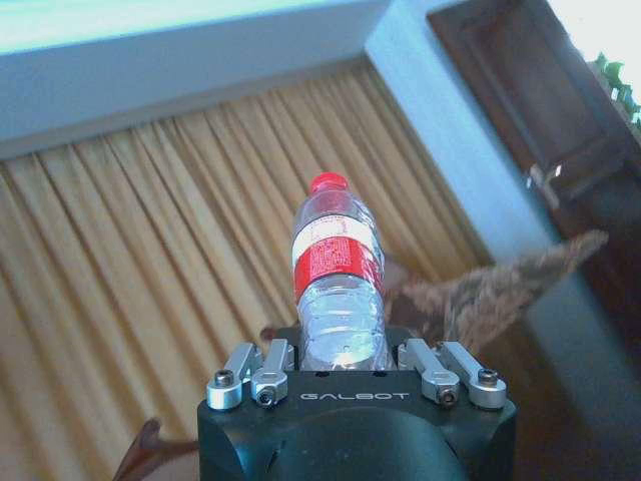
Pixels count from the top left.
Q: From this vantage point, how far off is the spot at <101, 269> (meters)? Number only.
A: 2.01
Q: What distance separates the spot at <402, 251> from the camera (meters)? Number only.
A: 2.76
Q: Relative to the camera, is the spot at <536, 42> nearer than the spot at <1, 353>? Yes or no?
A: no
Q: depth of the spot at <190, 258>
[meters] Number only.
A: 2.17
